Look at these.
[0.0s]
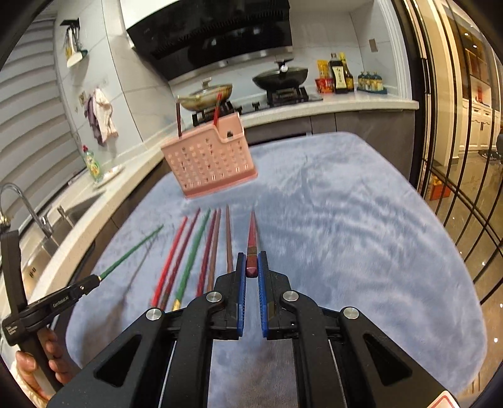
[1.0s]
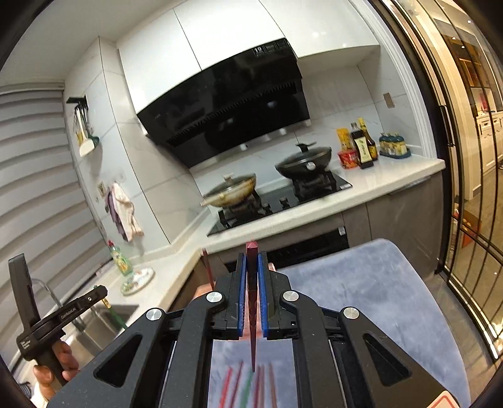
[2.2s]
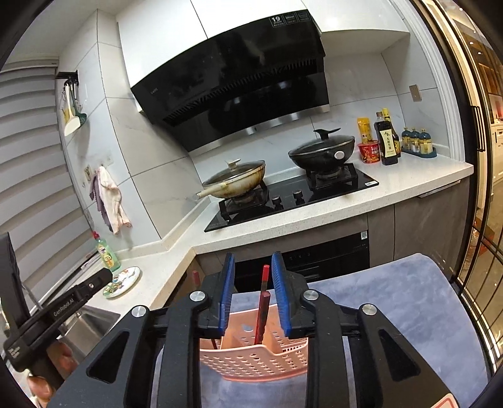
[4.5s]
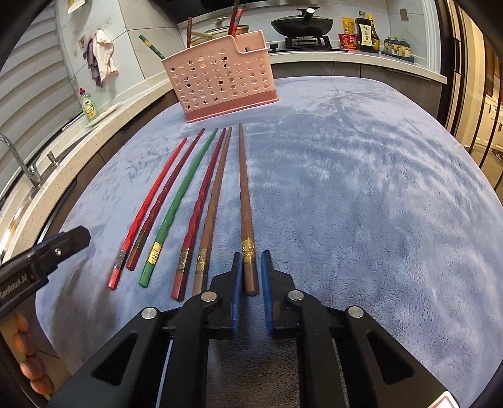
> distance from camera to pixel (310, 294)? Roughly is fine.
~0.10 meters
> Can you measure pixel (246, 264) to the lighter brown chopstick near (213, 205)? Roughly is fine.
~0.07 meters
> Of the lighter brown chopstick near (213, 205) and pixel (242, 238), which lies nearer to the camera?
Pixel (242, 238)
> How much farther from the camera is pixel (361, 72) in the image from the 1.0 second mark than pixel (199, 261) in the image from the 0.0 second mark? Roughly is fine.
0.68 meters
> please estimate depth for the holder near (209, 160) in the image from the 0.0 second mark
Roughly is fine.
~0.40 meters
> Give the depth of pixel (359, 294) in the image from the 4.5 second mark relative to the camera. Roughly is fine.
~0.09 meters
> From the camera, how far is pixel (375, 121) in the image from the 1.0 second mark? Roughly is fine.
~1.08 meters
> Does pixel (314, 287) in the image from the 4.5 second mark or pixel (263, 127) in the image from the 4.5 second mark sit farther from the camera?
Pixel (263, 127) in the image from the 4.5 second mark
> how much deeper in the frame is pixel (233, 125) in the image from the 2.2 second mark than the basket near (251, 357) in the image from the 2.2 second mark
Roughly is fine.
~0.80 meters
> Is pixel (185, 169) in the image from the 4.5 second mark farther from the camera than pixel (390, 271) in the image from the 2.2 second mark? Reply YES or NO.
NO
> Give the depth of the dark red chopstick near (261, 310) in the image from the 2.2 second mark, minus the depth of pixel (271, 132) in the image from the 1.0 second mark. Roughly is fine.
-0.99 meters
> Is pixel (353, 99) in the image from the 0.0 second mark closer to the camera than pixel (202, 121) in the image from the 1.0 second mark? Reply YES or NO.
YES
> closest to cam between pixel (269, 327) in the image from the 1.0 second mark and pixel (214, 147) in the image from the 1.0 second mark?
Pixel (269, 327) in the image from the 1.0 second mark
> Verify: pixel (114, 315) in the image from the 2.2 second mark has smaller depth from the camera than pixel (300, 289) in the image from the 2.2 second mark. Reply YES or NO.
NO
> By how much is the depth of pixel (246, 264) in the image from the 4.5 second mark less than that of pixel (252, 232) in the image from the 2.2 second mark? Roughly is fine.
0.56 meters
